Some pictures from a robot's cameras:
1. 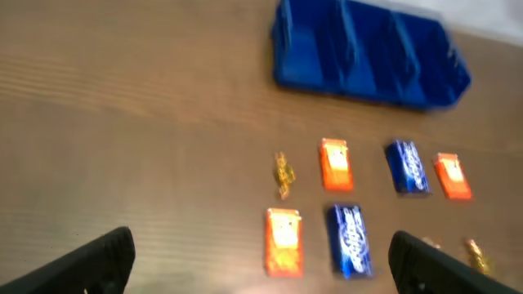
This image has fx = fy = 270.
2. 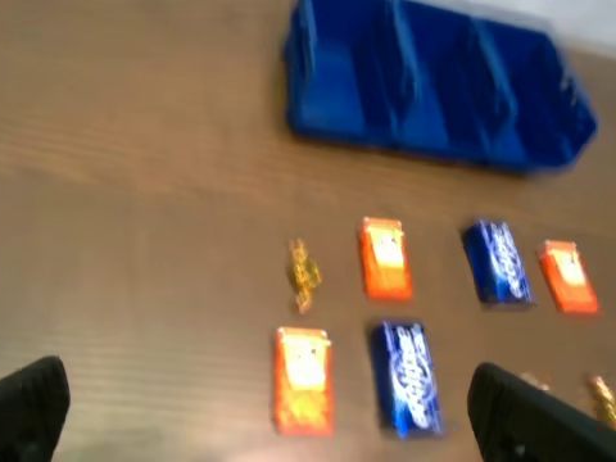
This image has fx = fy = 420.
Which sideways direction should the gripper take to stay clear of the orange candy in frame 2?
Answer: Left.
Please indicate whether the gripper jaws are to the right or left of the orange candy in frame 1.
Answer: Left.
